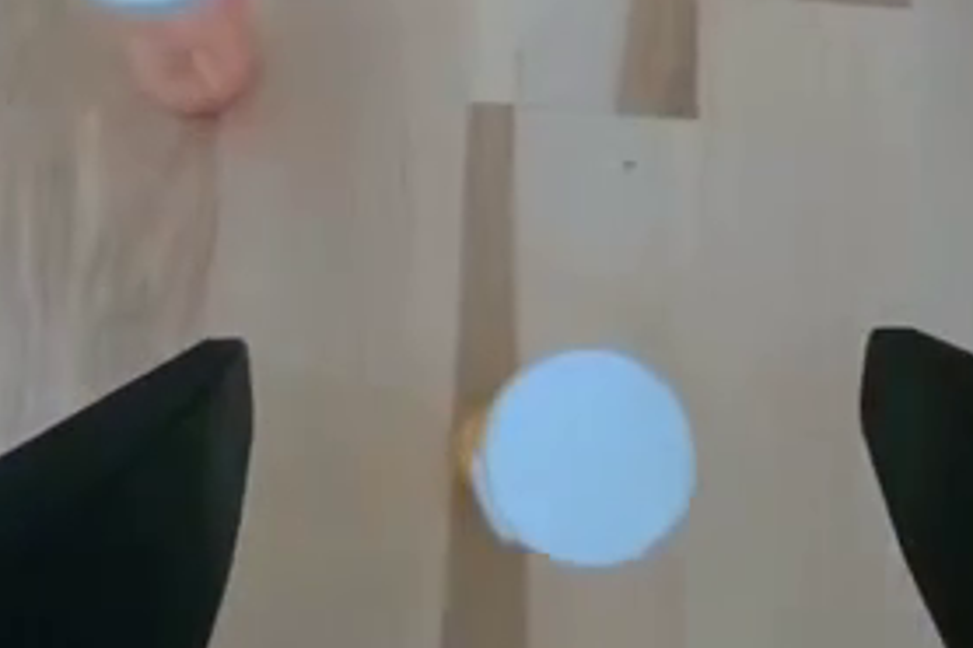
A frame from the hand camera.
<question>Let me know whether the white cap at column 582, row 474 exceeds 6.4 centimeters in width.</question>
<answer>Nope</answer>
